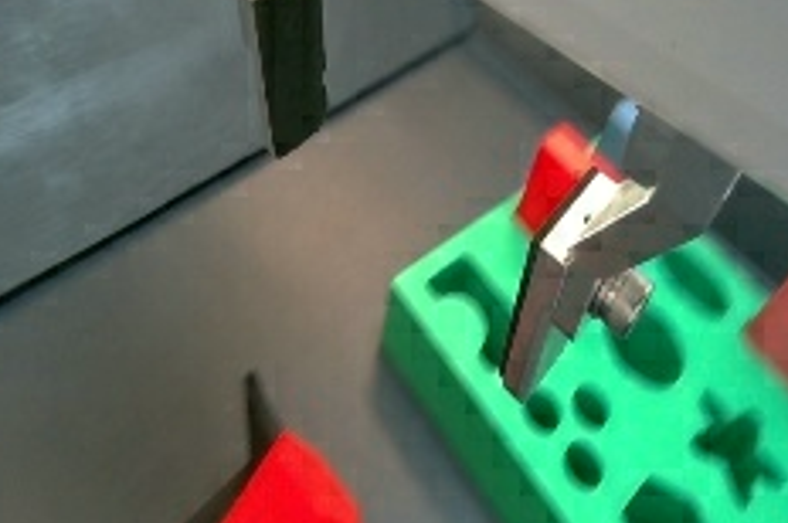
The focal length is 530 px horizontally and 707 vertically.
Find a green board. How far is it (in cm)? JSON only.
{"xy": [660, 480], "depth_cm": 29.6}
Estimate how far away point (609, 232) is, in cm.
10.1
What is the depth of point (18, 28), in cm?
33.8
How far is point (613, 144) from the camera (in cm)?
37.7
